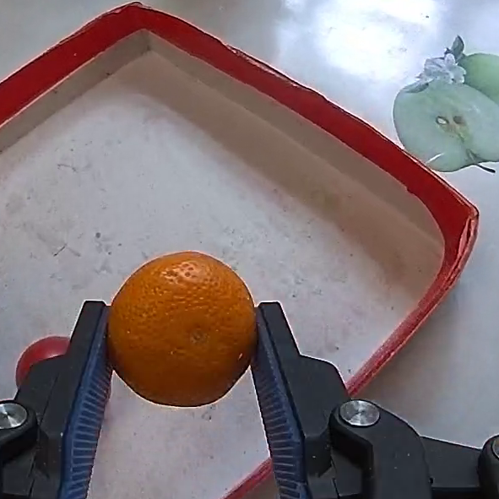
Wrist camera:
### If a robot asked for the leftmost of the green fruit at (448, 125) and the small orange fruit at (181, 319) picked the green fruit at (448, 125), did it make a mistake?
Yes

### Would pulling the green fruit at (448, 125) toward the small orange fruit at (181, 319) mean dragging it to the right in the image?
No

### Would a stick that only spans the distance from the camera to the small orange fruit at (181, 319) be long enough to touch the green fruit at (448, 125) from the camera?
No

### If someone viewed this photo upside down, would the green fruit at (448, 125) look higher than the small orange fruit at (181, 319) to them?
No

